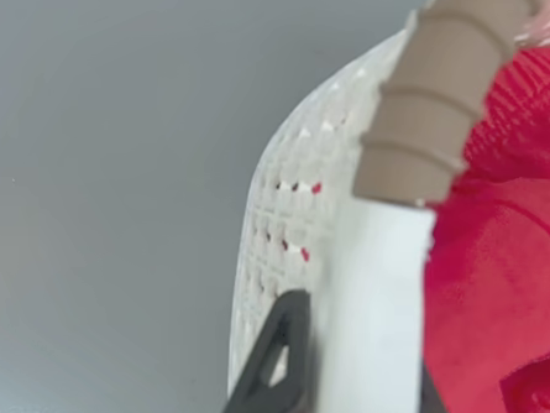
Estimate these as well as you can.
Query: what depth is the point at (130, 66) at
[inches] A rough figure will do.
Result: 8 in
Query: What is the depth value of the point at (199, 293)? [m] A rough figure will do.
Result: 0.22 m
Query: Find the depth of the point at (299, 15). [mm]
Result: 220 mm
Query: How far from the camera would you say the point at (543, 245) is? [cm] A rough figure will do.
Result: 11 cm
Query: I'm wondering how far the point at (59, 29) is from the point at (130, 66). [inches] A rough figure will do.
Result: 1 in
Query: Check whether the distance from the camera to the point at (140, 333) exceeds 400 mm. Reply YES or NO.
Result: NO
